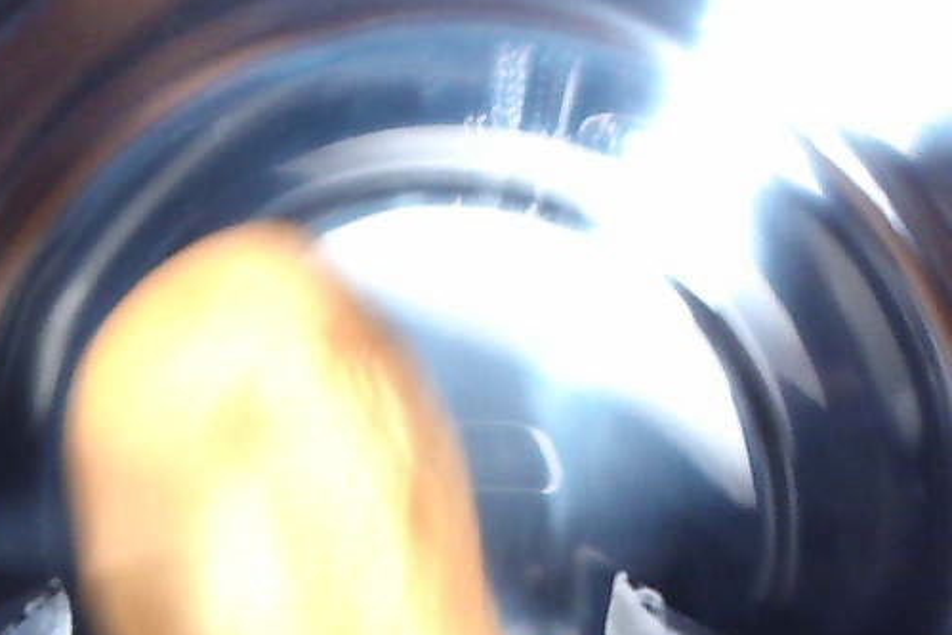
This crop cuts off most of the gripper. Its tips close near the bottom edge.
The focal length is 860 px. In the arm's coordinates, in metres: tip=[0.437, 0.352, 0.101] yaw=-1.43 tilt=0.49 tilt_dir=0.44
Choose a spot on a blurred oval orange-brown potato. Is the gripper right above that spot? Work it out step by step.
Blurred oval orange-brown potato: at (273, 538)
Where the gripper would land: (355, 605)
Gap right in the picture ~ -0.010 m
Gap up in the picture ~ 0.010 m
Picture right, in the arm's axes = (cos(yaw), sin(yaw)) = (cos(-1.43), sin(-1.43)) = (0.140, -0.990)
Picture up, in the arm's axes = (-sin(yaw), cos(yaw)) = (0.990, 0.140)
Move = gap right * picture right + gap up * picture up = -0.010 * (0.140, -0.990) + 0.010 * (0.990, 0.140) = (0.009, 0.011) m
New position = tip + move = (0.437, 0.352) + (0.009, 0.011) = (0.446, 0.363) m
Length of the move = sqrt(0.009**2 + 0.011**2) = 0.014 m
Lined up (within 0.02 m)? 0.014 < 0.02, so yes
